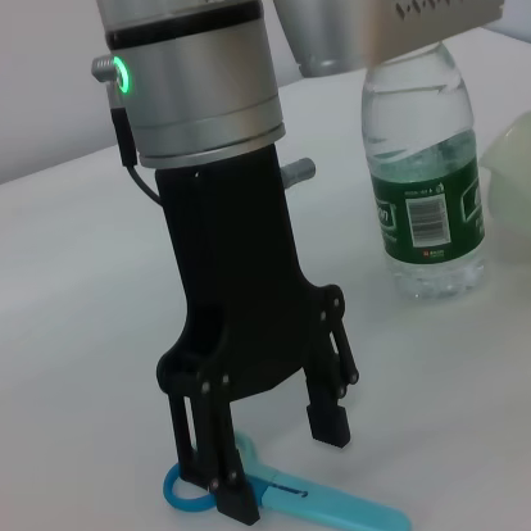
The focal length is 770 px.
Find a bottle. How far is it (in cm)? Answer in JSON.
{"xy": [418, 119], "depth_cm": 40.4}
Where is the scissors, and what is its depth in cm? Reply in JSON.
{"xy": [287, 494], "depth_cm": 35.7}
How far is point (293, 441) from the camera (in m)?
0.395
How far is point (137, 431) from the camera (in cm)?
43.1
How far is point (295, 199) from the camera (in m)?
0.624
